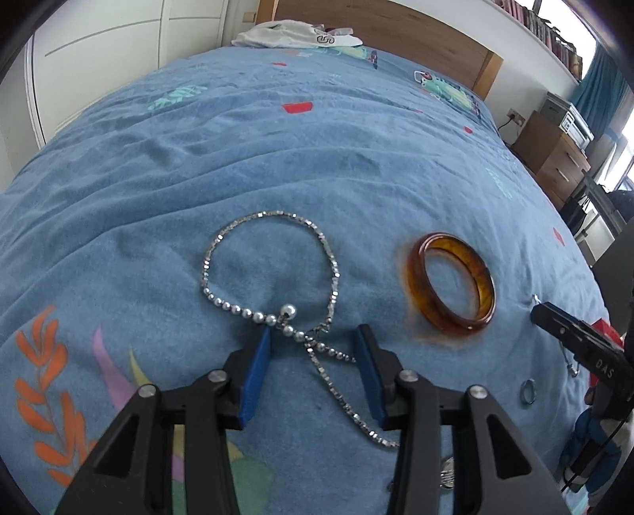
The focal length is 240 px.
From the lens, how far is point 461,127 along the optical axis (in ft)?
1.592

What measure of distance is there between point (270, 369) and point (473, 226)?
0.203m

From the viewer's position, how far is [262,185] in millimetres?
152

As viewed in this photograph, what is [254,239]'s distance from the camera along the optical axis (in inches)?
5.09

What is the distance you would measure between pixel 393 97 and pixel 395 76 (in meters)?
0.523

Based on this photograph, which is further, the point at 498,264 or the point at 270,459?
the point at 498,264

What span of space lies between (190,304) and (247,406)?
5.7cm

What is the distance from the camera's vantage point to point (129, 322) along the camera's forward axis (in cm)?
9.0

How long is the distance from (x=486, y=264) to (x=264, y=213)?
0.175 metres

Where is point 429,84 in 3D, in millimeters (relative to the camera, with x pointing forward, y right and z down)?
(792, 532, -843)

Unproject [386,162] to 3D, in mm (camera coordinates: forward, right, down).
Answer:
(204, 67, -97)

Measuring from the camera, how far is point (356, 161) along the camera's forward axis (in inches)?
7.51

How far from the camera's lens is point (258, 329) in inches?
4.08

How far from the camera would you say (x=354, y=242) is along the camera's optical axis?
14.2 centimetres

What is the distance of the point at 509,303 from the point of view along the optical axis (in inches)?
5.84

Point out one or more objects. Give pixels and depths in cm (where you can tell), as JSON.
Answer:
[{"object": "blue bedspread", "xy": [277, 158], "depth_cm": 17.0}, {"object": "amber bangle", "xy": [452, 283]}, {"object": "metal charm", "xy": [445, 473]}, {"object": "small silver ring", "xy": [528, 391]}]

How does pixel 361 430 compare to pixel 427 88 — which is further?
pixel 427 88
